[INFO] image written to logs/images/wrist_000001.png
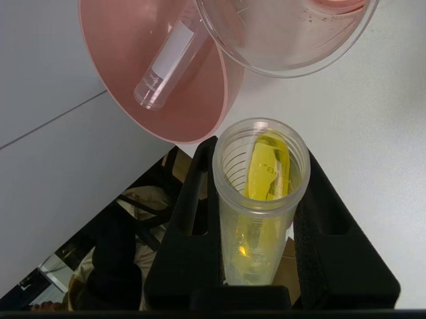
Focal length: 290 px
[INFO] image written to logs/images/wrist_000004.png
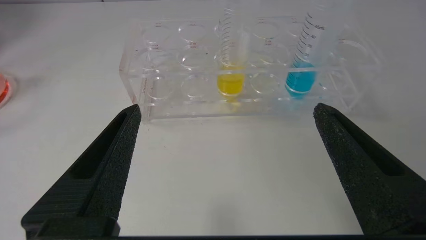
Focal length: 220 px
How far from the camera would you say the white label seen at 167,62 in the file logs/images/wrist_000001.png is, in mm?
approximately 243 millimetres
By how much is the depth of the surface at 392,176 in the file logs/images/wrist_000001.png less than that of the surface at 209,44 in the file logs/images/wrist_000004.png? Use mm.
79 millimetres
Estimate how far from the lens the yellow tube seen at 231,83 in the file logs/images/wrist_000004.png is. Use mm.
approximately 228 millimetres
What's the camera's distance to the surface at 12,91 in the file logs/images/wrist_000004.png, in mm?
approximately 270 millimetres
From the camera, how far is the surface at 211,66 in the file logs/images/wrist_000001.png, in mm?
approximately 276 millimetres
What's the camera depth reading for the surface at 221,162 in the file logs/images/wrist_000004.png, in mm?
approximately 226 millimetres
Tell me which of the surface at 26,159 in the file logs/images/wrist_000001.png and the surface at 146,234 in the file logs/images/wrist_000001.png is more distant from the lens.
the surface at 146,234 in the file logs/images/wrist_000001.png
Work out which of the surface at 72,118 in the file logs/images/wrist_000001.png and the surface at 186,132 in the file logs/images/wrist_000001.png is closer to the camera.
the surface at 186,132 in the file logs/images/wrist_000001.png
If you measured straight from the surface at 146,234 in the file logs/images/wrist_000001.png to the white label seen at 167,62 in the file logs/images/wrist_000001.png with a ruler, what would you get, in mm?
approximately 808 millimetres
